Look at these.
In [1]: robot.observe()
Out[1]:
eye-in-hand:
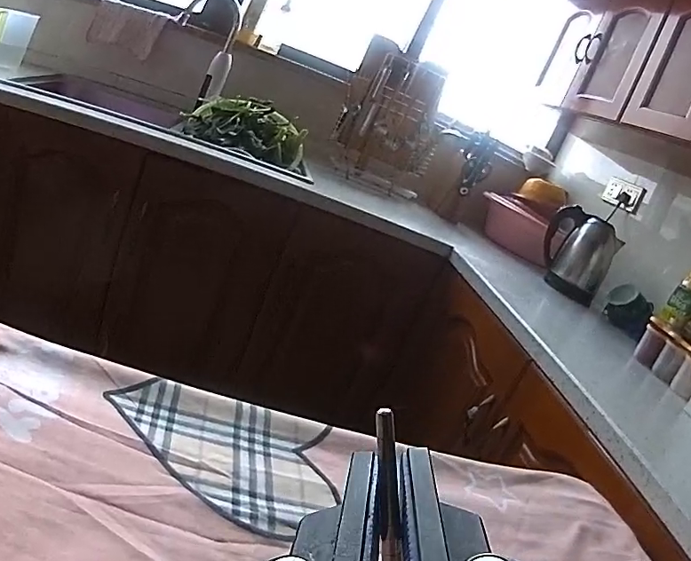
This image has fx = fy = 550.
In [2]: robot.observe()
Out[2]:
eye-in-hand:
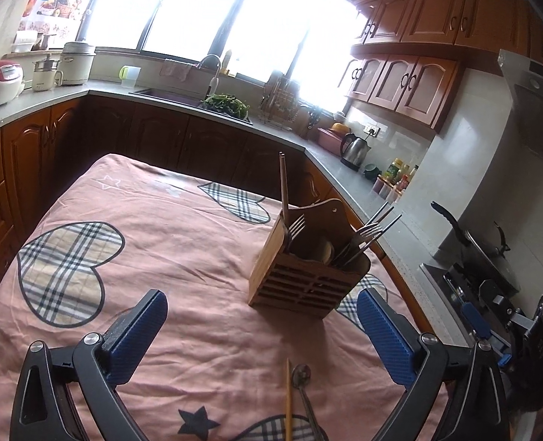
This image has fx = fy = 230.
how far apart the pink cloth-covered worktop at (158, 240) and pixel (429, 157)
Around 1.12 m.

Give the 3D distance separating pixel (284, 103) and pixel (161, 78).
My estimate is 0.97 m.

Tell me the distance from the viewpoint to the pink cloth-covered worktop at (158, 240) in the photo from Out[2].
About 0.36 m.

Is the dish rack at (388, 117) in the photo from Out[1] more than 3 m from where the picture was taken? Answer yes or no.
No

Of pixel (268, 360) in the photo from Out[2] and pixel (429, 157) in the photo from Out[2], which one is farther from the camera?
I think pixel (429, 157) in the photo from Out[2].

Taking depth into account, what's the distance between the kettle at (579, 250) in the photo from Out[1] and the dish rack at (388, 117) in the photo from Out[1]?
Somewhere around 0.64 m.

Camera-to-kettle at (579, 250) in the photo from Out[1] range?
The depth is 1.34 m.

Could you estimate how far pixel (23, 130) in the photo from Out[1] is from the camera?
Its depth is about 1.02 m.

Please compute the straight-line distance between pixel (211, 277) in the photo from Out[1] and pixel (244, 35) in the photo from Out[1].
About 0.79 m apart.

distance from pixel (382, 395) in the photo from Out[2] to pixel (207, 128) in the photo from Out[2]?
They're about 1.37 m apart.

